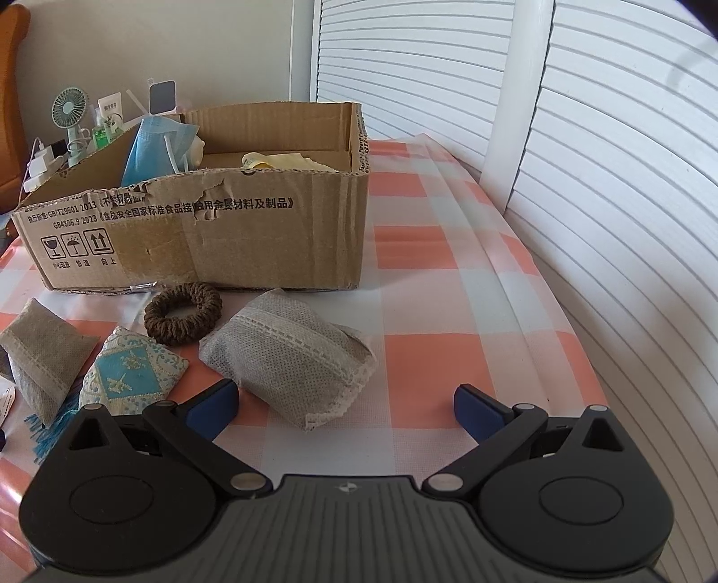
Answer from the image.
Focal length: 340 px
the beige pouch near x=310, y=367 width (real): 0.05 metres
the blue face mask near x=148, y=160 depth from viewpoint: 0.22 metres
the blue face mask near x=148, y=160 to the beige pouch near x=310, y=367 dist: 0.22 metres
